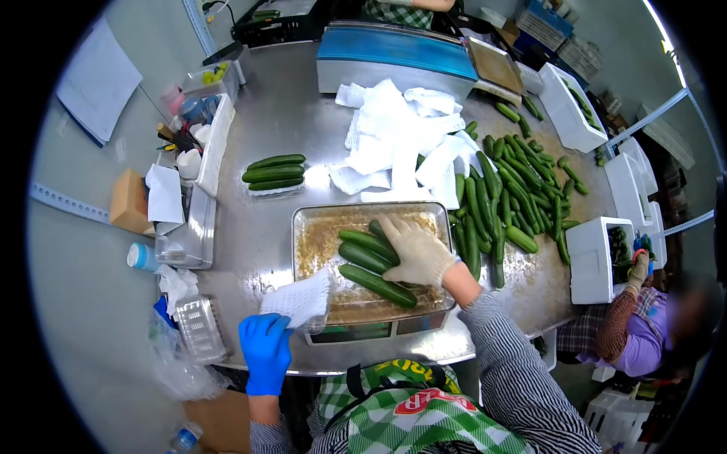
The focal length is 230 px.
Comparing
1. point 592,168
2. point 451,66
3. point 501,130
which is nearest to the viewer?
point 451,66

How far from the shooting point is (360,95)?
2.022 ft

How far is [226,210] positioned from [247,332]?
41.1 centimetres

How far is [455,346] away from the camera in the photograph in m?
0.55

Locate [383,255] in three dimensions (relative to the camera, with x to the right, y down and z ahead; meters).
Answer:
(0.008, 0.048, 0.435)

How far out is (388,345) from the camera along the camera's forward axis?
52.4 cm

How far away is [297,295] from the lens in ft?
1.20

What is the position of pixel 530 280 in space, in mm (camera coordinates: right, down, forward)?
(496, 166, 631)

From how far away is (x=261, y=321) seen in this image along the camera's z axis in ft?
1.00

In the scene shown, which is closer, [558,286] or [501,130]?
[558,286]

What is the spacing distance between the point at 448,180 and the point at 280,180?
1.423 feet

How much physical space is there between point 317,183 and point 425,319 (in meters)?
0.44

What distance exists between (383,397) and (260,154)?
0.68m

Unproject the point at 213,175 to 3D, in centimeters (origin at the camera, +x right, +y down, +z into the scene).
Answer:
(-47.0, -15.2, 51.9)

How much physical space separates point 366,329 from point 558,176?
1.02 metres

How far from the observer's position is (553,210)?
68.0cm

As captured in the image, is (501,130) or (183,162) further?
(501,130)

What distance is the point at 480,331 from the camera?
0.32 meters

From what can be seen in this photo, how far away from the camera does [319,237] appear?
0.46 m

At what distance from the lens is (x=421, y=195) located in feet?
1.90

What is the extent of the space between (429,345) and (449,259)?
0.32m

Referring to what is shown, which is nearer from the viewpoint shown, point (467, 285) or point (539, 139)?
point (467, 285)

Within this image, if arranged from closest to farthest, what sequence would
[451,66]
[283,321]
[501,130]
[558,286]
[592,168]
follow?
[283,321] → [451,66] → [558,286] → [501,130] → [592,168]
